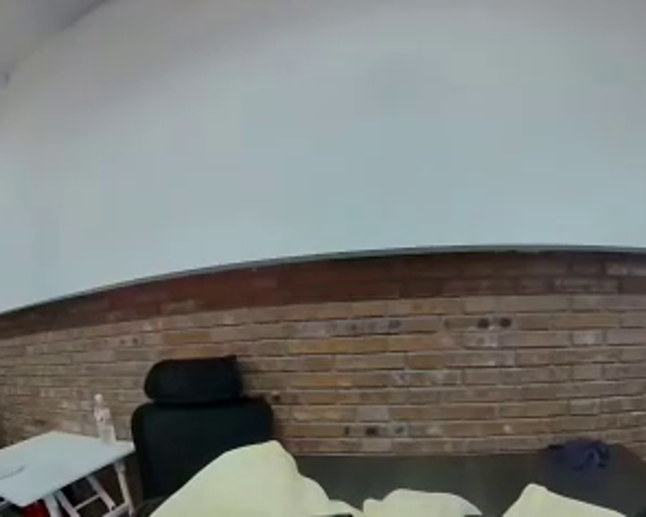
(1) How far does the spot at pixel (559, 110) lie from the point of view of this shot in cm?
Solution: about 86.9 centimetres
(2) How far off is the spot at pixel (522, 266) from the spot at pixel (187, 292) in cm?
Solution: about 123.8 centimetres
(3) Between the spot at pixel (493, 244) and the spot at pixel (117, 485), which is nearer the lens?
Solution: the spot at pixel (493, 244)
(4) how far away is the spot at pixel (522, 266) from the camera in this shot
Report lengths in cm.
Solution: about 94.8 centimetres
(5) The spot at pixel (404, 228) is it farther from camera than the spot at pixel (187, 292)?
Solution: no
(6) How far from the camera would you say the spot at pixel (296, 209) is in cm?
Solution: about 107.4 centimetres
